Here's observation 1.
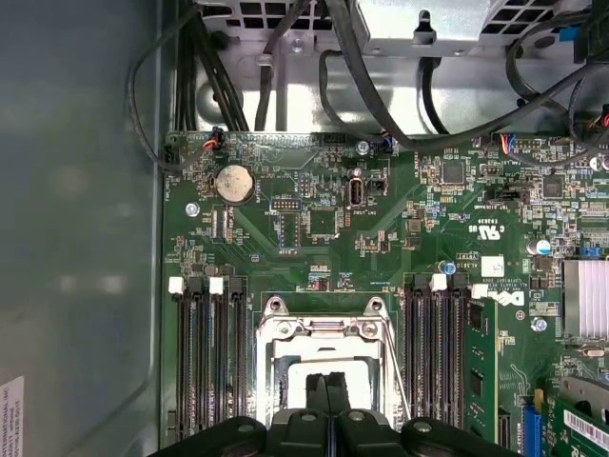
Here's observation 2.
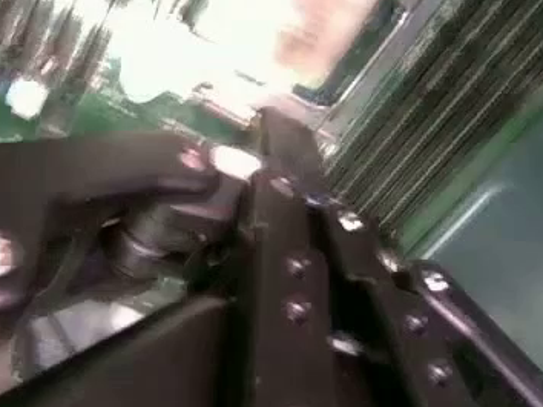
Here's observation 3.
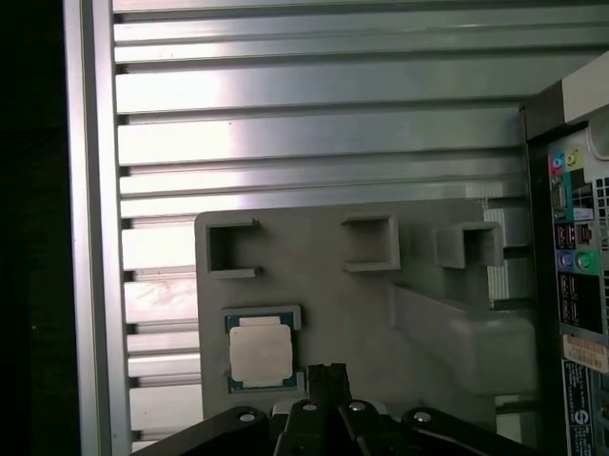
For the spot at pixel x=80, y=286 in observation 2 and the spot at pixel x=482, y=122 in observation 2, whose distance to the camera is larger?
The spot at pixel x=482, y=122 in observation 2.
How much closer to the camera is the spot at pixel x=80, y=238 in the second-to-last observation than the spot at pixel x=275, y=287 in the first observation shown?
10.9 cm.
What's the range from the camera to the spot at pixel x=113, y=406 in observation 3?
27.9 cm.
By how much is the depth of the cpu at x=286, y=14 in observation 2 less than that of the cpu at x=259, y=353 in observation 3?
7.8 cm.
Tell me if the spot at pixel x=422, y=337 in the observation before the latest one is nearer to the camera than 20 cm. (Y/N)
Y.
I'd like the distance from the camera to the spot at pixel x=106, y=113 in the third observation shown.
28.5 cm.
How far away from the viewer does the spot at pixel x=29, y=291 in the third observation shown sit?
110.0 cm.
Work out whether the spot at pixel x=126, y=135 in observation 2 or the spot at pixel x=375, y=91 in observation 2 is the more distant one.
The spot at pixel x=375, y=91 in observation 2.
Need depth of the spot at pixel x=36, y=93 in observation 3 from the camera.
110.1 cm.
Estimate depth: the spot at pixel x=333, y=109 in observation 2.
20.6 cm.
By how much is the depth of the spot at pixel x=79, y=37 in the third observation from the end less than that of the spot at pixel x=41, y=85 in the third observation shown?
97.0 cm.
